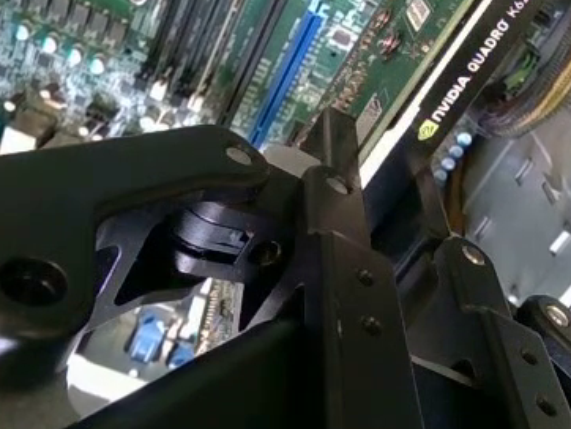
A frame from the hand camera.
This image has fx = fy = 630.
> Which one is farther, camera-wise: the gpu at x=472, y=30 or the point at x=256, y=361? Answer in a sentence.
Looking at the gpu at x=472, y=30 and the point at x=256, y=361, the one further back is the gpu at x=472, y=30.
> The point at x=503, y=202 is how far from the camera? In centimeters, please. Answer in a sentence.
Seen from the camera, the point at x=503, y=202 lies at a depth of 31.0 cm.
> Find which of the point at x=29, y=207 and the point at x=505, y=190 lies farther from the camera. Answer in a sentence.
Of the point at x=29, y=207 and the point at x=505, y=190, the more distant from the viewpoint is the point at x=505, y=190.
